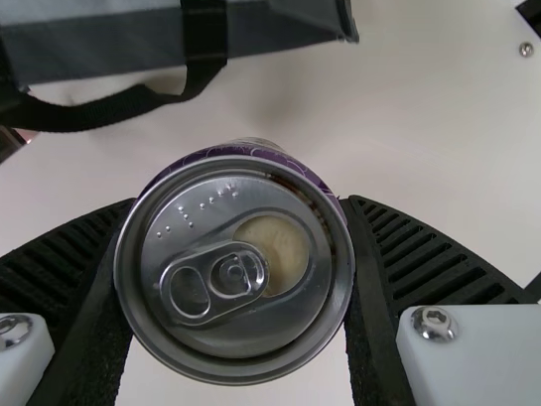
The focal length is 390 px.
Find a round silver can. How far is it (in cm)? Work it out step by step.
Pixel: (233, 275)
Edges: (121, 303), (346, 228)
Size in pixels = sqrt((346 - 121)**2 + (303 - 228)**2) = 237 px
Actual size ~ 5.4 cm
Distance from the camera = focal length * actual size / size in pixels = 390 * 5.4 / 237 = 8.9 cm
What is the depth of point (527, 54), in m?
0.359
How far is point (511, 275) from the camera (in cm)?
35.3
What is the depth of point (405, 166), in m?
0.345
